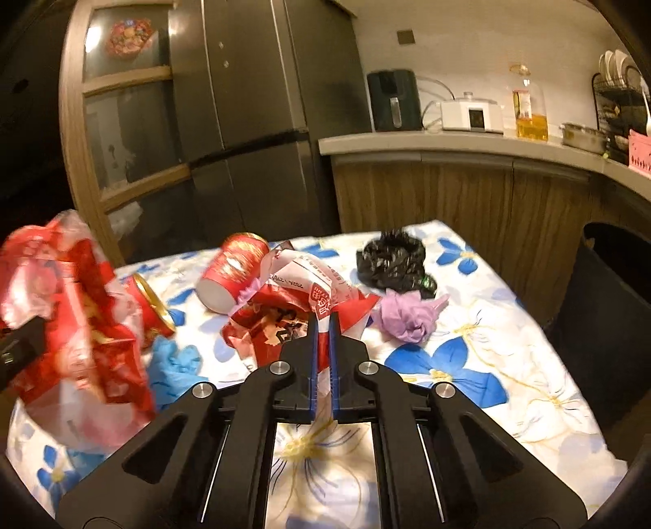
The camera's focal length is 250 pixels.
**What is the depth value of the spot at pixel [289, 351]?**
Around 9.4 centimeters.

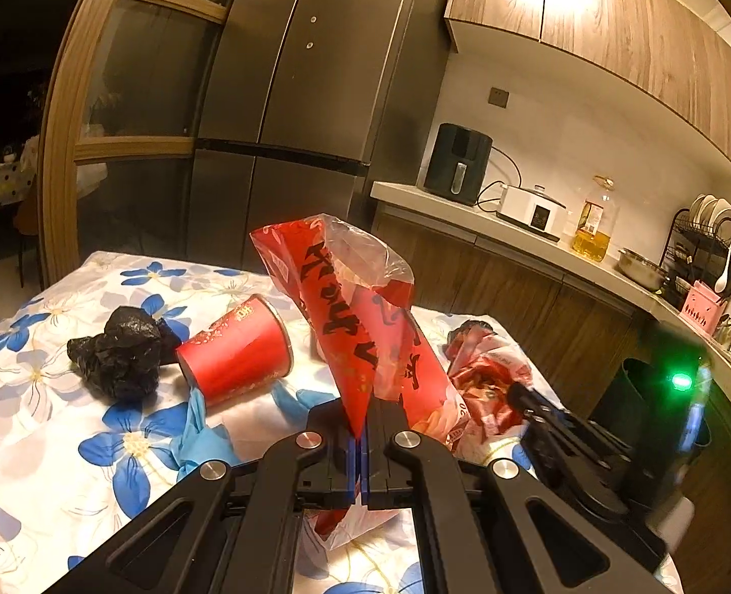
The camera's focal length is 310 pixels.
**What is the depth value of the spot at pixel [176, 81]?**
Around 84.5 centimeters.

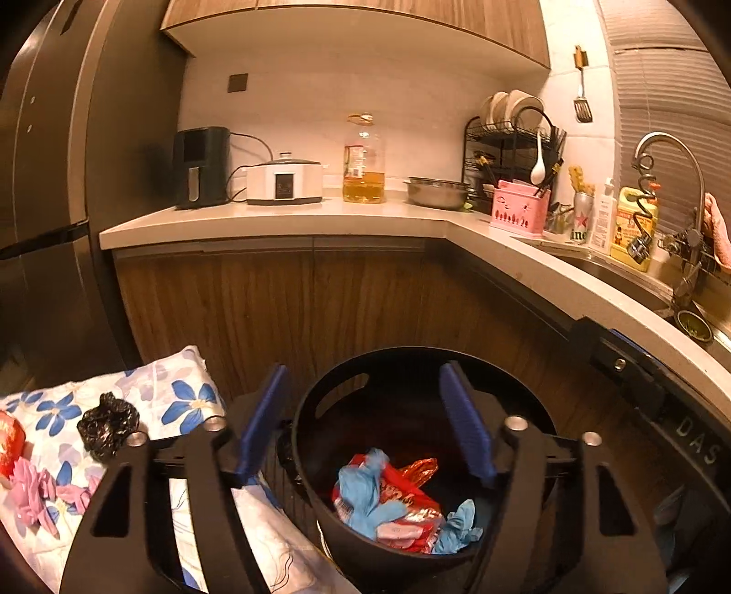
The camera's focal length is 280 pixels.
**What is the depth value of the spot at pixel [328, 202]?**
Around 92.0 centimeters.

